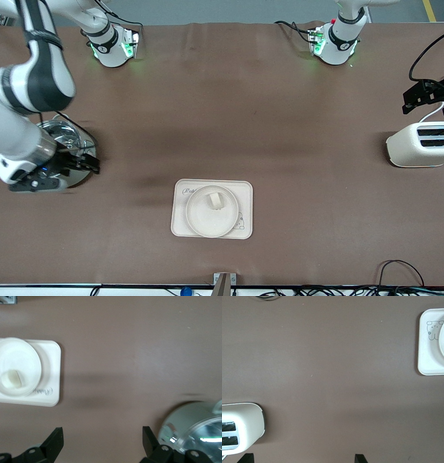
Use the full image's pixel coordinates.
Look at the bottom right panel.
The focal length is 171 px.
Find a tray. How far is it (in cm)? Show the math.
Position in the image: (432, 349)
Edge pixels: (436, 308), (436, 374)
Size in pixels = 374 - 308 = 66 px
Real size ≈ 22.0 cm
Distance = focal length × real size / size in pixels = 171 × 22.0 / 66 = 57.0 cm
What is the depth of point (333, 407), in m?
0.62
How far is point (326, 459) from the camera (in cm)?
64.5
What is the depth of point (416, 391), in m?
0.61
